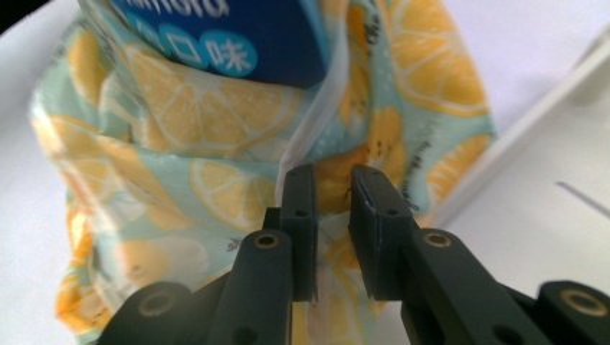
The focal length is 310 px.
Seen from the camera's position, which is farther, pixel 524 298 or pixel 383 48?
pixel 383 48

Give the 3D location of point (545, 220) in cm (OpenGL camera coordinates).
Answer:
(10.5, -2.1, -13.5)

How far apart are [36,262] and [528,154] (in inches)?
11.31

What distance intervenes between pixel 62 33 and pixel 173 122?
0.810ft

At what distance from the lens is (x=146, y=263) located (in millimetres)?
117

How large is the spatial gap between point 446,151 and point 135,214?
0.12m

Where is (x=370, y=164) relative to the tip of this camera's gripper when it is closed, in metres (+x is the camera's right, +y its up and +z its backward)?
(0.017, 0.009, -0.011)

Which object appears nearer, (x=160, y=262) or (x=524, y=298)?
(x=524, y=298)

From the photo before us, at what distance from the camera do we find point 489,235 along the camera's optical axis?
138 millimetres

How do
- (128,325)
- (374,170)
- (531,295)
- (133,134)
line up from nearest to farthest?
(128,325), (374,170), (531,295), (133,134)

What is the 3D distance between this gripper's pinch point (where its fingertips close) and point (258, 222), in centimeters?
3.5

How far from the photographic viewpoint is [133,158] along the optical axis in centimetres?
13.2

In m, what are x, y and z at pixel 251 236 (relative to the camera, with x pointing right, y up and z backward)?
(-0.012, -0.015, -0.072)

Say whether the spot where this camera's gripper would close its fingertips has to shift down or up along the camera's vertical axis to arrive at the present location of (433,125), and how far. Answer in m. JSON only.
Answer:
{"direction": "up", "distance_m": 0.024}

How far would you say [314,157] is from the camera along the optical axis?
11.7cm

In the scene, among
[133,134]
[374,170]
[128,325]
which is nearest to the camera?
[128,325]

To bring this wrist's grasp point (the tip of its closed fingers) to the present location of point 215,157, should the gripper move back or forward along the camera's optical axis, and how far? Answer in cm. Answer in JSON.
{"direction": "forward", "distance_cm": 2.7}

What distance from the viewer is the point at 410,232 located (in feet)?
0.24

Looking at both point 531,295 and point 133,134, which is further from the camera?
point 133,134

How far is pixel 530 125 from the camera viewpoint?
0.12 meters

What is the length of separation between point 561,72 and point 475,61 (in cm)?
4.2

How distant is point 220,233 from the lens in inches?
5.09

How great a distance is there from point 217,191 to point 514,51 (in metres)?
0.18

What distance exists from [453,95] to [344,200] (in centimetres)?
5.7

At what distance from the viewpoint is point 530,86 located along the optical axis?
16.6cm

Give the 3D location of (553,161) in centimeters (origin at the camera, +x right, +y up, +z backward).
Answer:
(11.6, 0.5, -14.4)

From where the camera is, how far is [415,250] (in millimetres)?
67
